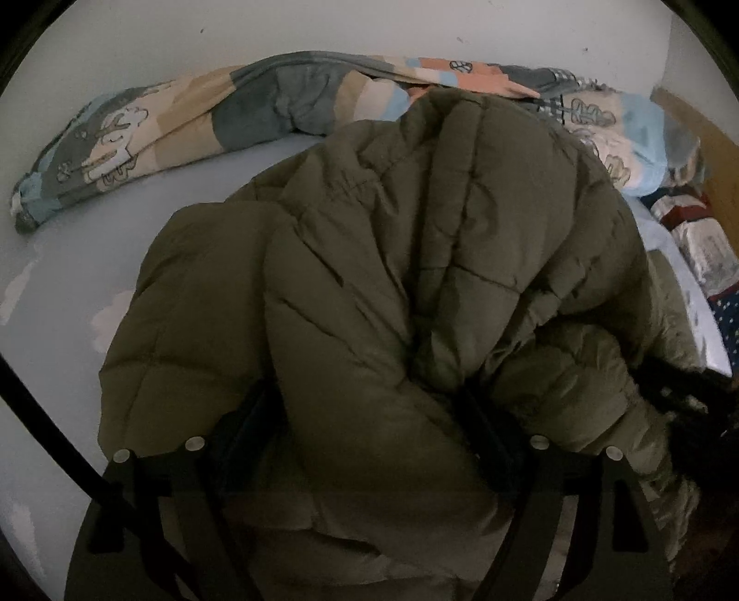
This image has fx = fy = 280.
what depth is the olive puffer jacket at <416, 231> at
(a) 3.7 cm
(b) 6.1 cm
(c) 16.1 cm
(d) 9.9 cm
d
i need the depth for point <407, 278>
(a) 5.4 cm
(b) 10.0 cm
b
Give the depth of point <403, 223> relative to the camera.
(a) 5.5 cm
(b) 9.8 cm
b
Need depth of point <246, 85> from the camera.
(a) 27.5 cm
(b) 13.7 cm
a
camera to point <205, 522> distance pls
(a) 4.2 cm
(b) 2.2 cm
a
